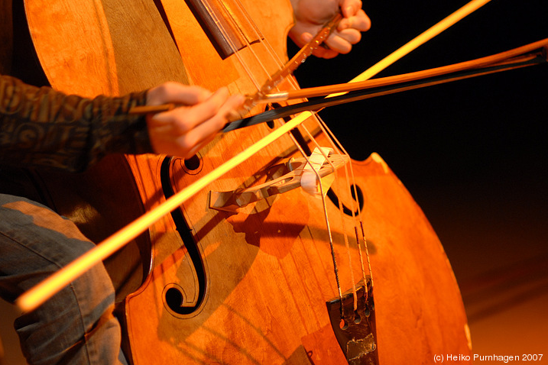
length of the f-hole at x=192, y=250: 7 in.
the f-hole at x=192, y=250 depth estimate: 30 in.
